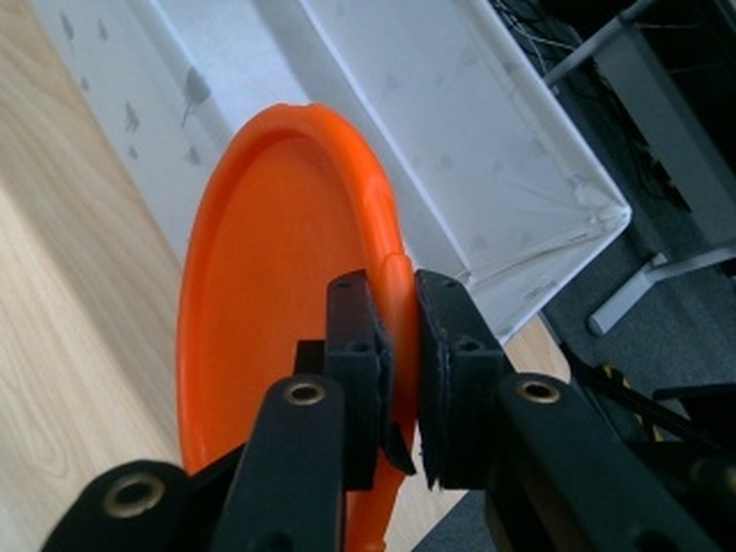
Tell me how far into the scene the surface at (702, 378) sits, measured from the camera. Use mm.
around 1845 mm

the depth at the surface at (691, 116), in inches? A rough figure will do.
around 59 in

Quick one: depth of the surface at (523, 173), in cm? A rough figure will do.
around 47 cm

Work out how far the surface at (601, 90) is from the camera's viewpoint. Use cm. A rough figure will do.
around 191 cm

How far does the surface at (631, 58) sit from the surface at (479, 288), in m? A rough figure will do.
around 1.39 m

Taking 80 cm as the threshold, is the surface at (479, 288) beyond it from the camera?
no

